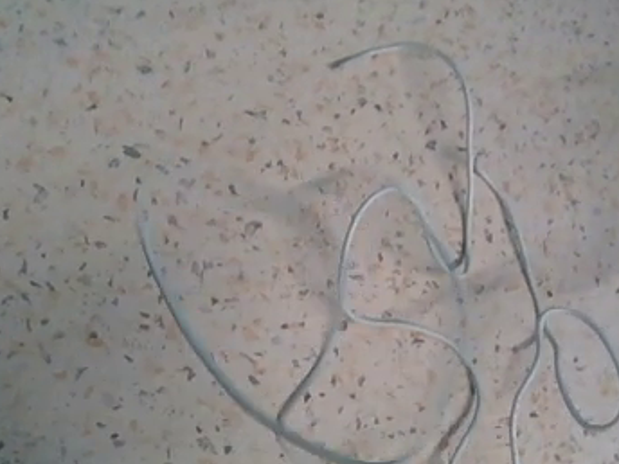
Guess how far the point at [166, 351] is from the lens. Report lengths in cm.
Roughly 17.2 centimeters from the viewpoint.
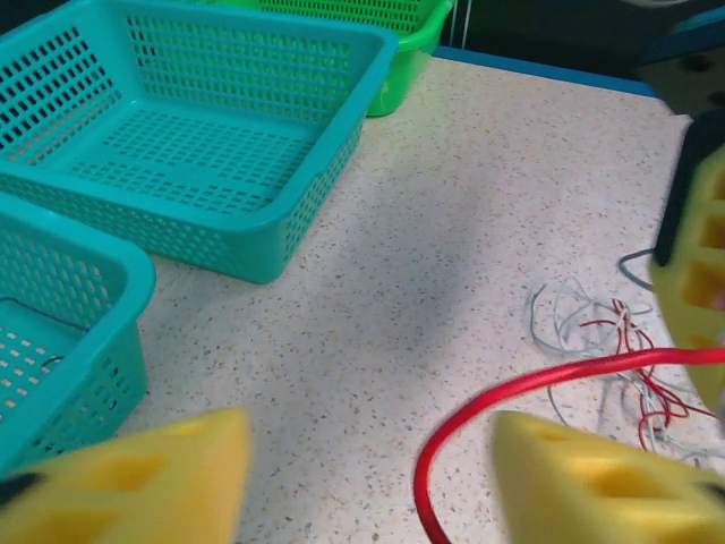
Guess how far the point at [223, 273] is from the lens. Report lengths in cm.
Roughly 34.4 centimeters from the viewpoint.
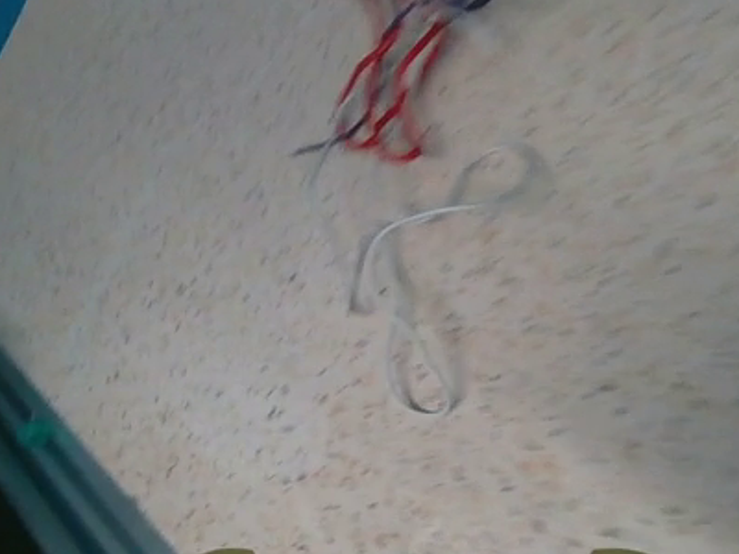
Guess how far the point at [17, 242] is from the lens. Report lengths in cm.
Roughly 43.7 centimeters from the viewpoint.
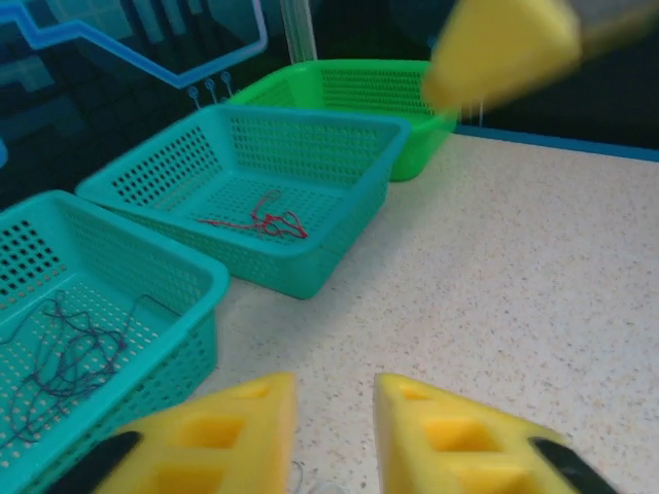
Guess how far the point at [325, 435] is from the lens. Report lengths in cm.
Roughly 31.3 centimeters from the viewpoint.
